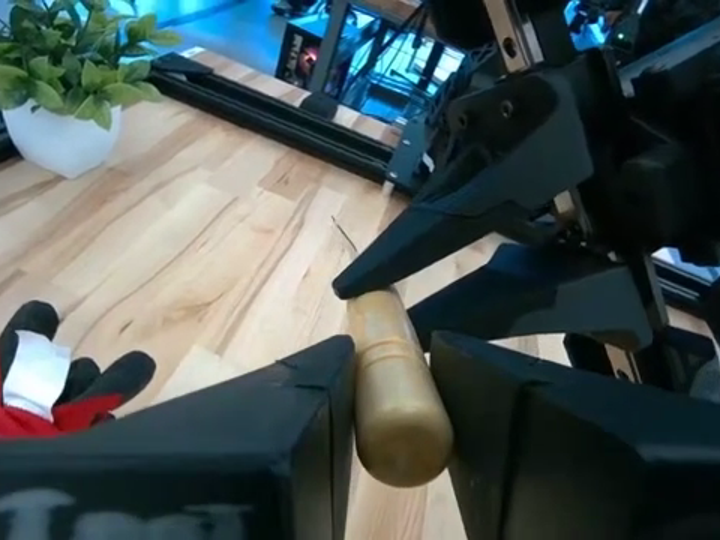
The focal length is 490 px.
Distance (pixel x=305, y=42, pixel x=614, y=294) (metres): 2.447
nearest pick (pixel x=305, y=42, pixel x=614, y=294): pixel x=614, y=294
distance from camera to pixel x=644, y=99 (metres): 0.138
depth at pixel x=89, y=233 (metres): 0.372
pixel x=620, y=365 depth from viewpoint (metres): 0.177
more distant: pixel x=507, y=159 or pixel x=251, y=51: pixel x=251, y=51
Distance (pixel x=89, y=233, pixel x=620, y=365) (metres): 0.369
